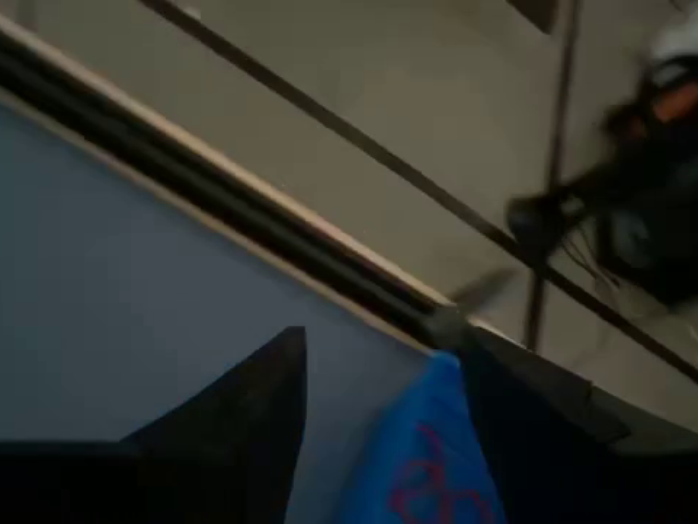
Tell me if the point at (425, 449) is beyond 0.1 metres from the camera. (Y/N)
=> Y.
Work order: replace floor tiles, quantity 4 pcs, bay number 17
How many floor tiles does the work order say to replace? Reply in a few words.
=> 4 pcs
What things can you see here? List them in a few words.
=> Dark gripper fingers, blue item with reddish lines, grey-blue surface, tiled floor, dark blurry equipment
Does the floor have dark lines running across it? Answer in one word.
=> Yes
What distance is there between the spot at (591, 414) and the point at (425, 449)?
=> 0.210 metres.
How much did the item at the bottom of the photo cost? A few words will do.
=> Can't tell from the photo
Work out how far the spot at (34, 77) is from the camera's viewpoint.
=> 0.232 metres.
